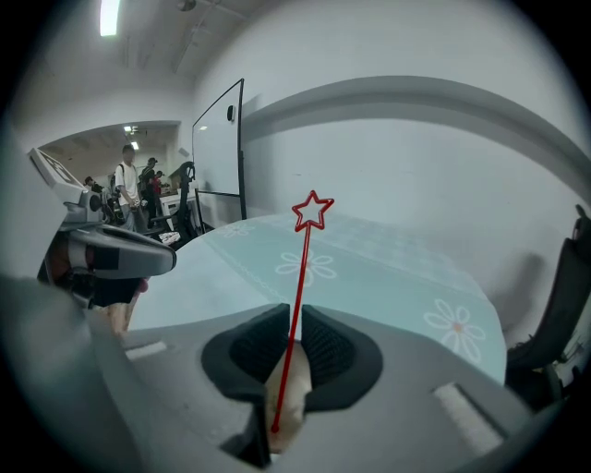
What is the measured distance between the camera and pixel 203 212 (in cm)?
248.7

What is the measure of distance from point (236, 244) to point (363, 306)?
411mm

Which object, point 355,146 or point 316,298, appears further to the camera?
point 355,146

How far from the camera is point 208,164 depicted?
3.907 ft

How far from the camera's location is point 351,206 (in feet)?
2.625

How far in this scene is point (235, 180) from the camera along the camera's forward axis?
0.961m

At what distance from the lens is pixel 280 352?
84 mm

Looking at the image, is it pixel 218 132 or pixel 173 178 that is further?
pixel 173 178

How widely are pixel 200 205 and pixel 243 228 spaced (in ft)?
8.665

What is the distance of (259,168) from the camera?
1.194 metres

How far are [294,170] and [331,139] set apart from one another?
0.350m

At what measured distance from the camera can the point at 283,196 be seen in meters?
1.107

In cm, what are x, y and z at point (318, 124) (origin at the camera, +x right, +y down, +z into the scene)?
(13.6, -71.9, 75.3)

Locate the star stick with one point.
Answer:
(303, 267)

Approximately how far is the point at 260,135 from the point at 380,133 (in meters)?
0.976

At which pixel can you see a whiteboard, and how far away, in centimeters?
(218, 151), 100.7 centimeters

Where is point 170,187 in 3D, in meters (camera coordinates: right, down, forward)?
(-3.073, -1.158, 2.593)

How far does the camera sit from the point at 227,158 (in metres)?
0.948

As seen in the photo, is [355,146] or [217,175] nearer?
[355,146]
